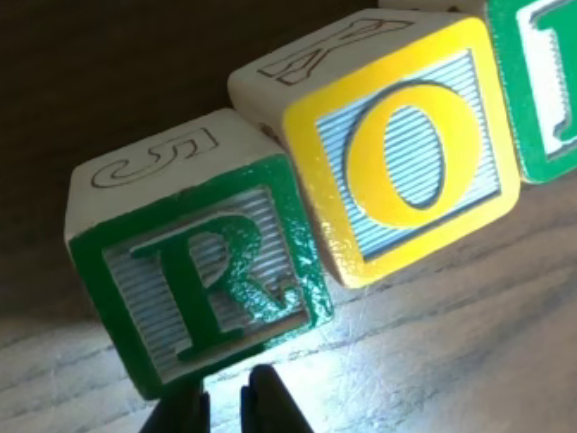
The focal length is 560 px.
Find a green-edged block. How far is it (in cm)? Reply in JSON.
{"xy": [200, 266], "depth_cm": 7.1}
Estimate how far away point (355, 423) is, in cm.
12.9
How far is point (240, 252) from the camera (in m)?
0.07
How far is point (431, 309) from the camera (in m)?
0.12
